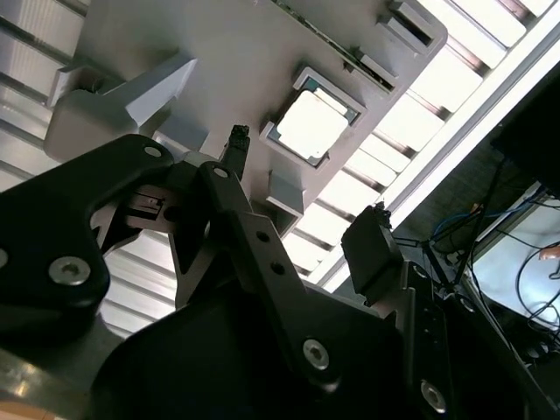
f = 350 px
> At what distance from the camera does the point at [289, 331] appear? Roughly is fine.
Its depth is about 7 cm.
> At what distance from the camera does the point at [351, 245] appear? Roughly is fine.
Its depth is about 15 cm.
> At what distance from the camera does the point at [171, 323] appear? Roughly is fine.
Its depth is about 6 cm.
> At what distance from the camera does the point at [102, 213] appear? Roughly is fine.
Its depth is about 8 cm.
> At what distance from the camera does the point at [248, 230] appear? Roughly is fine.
Its depth is about 9 cm.
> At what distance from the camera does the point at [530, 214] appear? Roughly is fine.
Its depth is about 116 cm.
